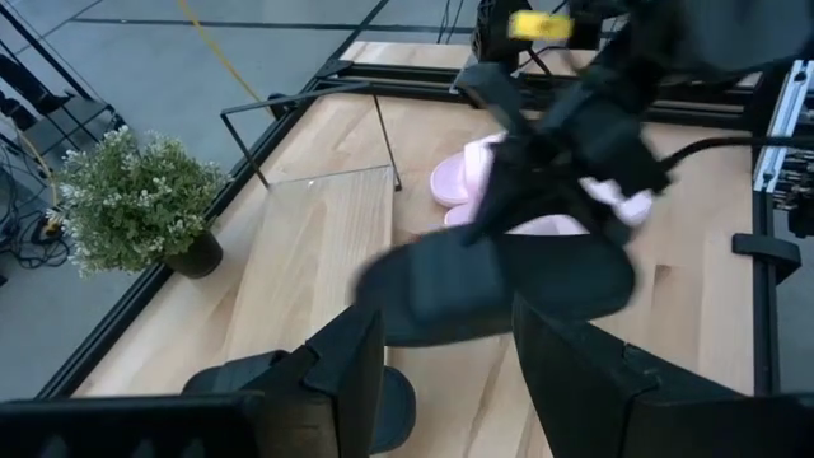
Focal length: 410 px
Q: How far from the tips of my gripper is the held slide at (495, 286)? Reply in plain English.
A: From the fingertips, the distance to the held slide at (495, 286) comes to 19.1 centimeters.
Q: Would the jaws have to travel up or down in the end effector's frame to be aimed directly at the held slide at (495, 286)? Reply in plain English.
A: For pointing at the held slide at (495, 286), the required vertical shift in the gripper's frame is down.
